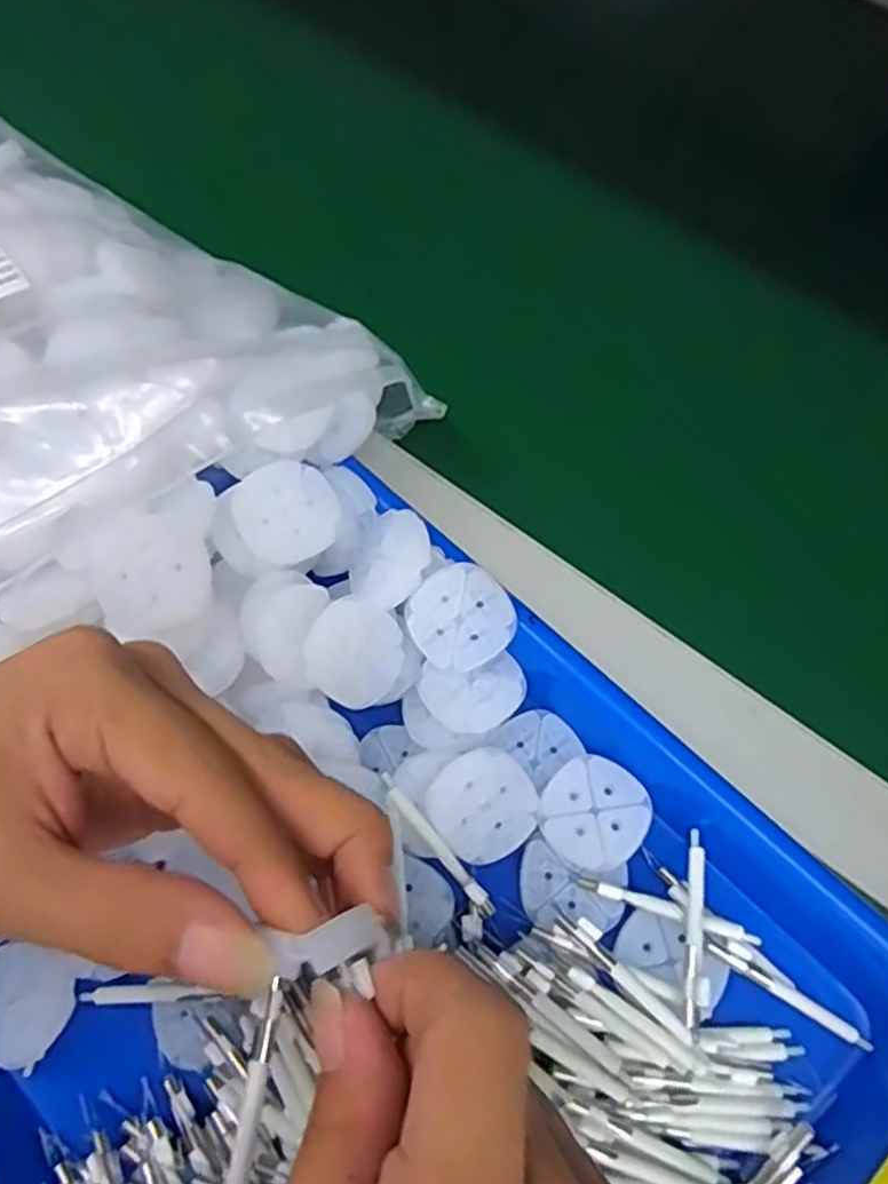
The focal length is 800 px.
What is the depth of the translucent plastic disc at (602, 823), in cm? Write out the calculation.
Opposite edges: (550, 779), (638, 850)
Actual size ≈ 3.9 cm
Size in the image = √((638 - 550)² + (850 - 779)²) = 113 px
Distance = focal length × actual size / size in the image = 800 × 3.9 / 113 = 27.6 cm
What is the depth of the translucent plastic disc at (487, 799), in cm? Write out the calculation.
Opposite edges: (450, 762), (518, 848)
Actual size ≈ 3.7 cm
Size in the image = √((518 - 450)² + (848 - 762)²) = 110 px
Distance = focal length × actual size / size in the image = 800 × 3.7 / 110 = 26.9 cm
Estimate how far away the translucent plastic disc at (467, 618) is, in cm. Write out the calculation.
Opposite edges: (429, 575), (493, 659)
Actual size ≈ 3.7 cm
Size in the image = √((493 - 429)² + (659 - 575)²) = 106 px
Distance = focal length × actual size / size in the image = 800 × 3.7 / 106 = 27.9 cm
